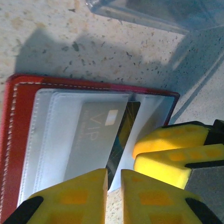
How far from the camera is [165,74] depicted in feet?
0.522

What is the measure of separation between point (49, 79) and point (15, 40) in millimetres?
21

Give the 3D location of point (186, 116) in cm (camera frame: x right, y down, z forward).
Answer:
(9.9, 0.6, 24.3)

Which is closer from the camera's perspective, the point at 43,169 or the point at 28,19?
the point at 28,19

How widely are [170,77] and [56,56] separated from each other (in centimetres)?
11.6

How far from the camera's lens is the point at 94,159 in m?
0.126

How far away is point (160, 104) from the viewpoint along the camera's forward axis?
162 millimetres

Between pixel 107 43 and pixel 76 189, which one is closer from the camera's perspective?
pixel 76 189

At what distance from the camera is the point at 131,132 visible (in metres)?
0.145

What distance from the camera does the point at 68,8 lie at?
0.079 m

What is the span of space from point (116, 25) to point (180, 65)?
0.094m

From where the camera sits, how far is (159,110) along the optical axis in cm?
16.5

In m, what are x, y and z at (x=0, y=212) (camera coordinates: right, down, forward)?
(-0.059, 0.053, 0.094)

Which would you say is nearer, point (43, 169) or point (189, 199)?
point (189, 199)

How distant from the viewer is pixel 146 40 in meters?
0.122

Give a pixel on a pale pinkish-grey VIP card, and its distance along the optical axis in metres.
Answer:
[97,135], 0.116 metres

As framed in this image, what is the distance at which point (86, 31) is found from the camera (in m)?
0.090

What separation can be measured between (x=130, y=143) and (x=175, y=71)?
0.261 ft
